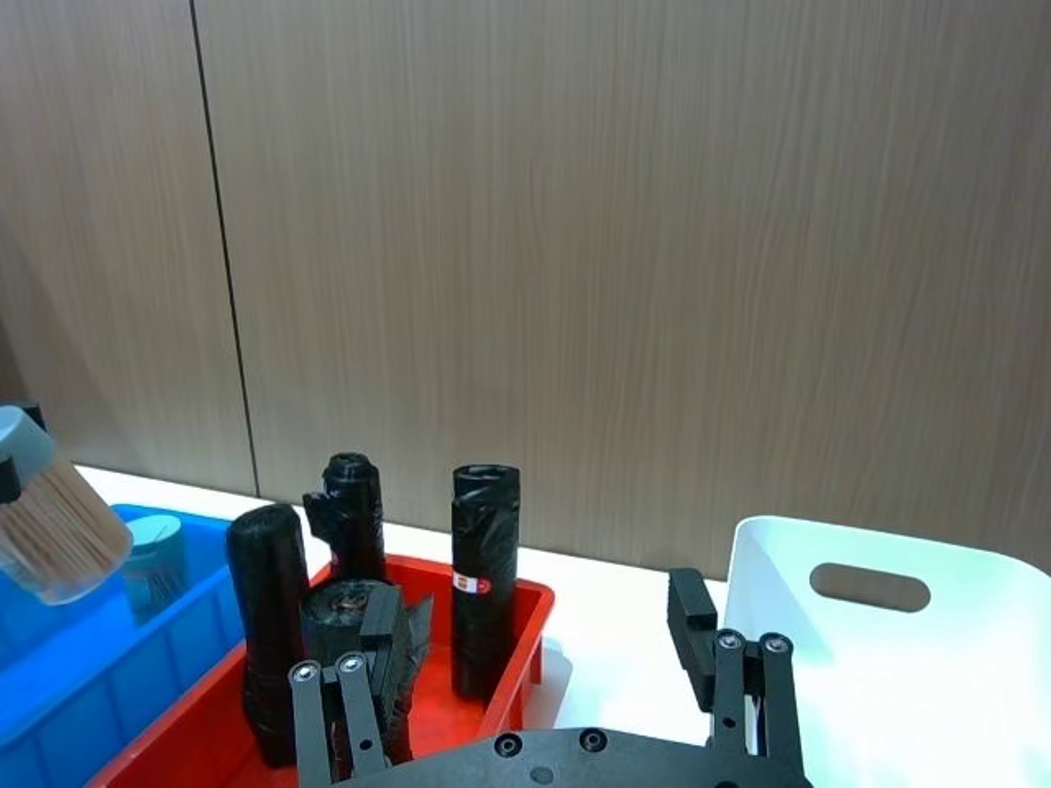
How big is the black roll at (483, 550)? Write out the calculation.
Real size ≈ 15.9 cm
Opposite edges: (477, 696), (487, 465)
Apparent size = sqrt((487 - 477)^2 + (696 - 465)^2) = 231 px
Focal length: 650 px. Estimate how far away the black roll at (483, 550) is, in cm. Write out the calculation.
Distance from the camera = focal length * real size / apparent size = 650 * 15.9 / 231 = 44.7 cm
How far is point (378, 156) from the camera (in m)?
0.582
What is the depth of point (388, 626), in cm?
14.4
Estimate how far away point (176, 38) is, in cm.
59.9
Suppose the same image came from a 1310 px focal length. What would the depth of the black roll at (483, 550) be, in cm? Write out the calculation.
Distance from the camera = focal length * real size / apparent size = 1310 * 15.9 / 231 = 90.2 cm
